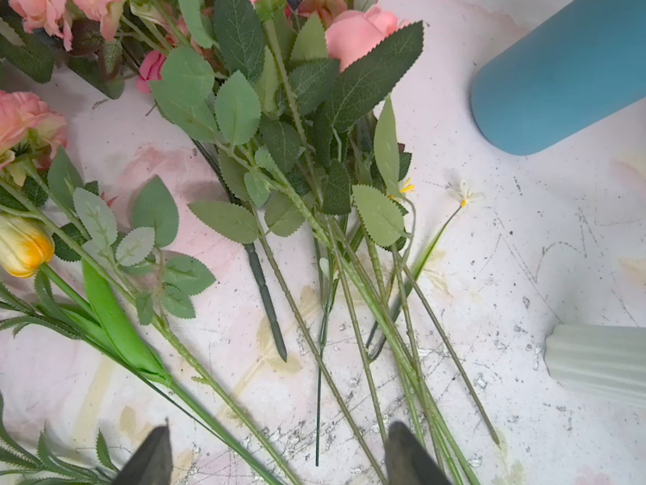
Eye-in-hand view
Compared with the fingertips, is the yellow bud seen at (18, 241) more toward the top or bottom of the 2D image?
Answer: top
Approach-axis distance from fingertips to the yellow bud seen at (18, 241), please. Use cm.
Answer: 15.5
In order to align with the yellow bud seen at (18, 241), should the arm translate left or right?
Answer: left
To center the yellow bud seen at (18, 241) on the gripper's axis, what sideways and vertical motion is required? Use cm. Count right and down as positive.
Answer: (-16.9, 2.9)
